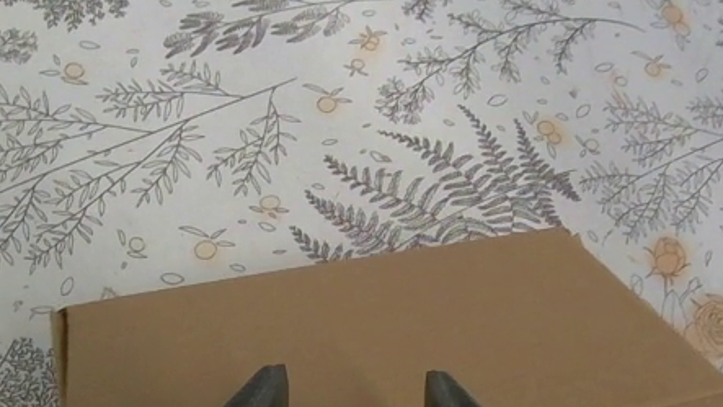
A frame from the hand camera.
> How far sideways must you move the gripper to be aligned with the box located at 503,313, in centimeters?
Right by 4 centimeters.
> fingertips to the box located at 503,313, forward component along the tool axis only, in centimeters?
6 centimeters.
